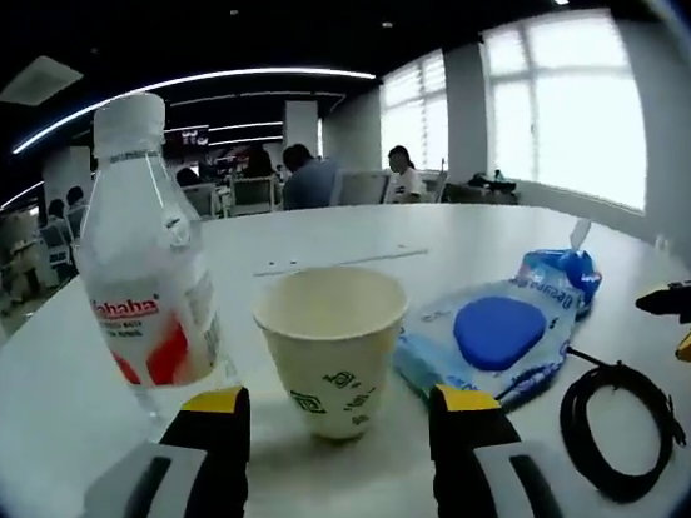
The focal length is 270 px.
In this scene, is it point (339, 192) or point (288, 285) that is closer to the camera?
point (288, 285)

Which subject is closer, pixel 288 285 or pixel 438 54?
pixel 288 285

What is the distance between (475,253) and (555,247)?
0.283m

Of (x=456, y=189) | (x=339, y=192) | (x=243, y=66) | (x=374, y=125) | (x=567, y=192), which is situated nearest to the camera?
(x=339, y=192)

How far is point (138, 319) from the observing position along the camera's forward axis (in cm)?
7.1

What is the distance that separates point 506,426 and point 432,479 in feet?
0.224

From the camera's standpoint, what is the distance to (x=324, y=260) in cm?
42.7

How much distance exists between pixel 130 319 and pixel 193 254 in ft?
0.119

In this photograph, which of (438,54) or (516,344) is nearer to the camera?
(516,344)

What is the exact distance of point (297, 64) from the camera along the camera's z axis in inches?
135.89

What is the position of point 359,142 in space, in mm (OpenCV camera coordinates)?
(305, -2513, 5309)

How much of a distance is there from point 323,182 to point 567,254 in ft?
4.335

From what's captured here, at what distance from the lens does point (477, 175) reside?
90.75 inches

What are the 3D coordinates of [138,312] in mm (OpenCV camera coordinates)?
(-73, 18, 71)

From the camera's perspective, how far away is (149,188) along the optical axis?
0.076 meters

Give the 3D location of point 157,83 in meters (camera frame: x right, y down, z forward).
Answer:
(-2.852, -2.709, 2.576)

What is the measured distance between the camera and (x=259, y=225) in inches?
28.89

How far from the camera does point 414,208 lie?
1003 millimetres

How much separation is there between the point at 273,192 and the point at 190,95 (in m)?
3.617

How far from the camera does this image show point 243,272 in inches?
15.35

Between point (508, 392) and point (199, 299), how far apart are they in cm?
18.9

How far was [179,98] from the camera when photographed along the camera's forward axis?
12.229 ft

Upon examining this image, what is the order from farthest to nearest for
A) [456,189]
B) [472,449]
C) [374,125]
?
1. [374,125]
2. [456,189]
3. [472,449]
